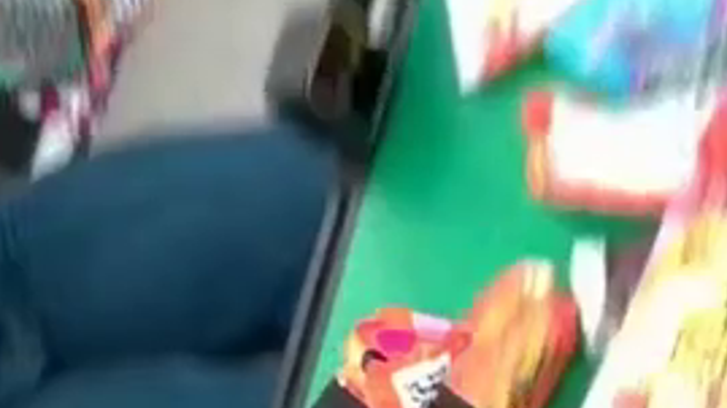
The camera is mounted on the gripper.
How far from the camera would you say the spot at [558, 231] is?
31.6 centimetres
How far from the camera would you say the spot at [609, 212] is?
30.6 centimetres
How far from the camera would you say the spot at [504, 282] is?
30.2 centimetres
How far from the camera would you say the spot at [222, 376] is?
63.4 centimetres
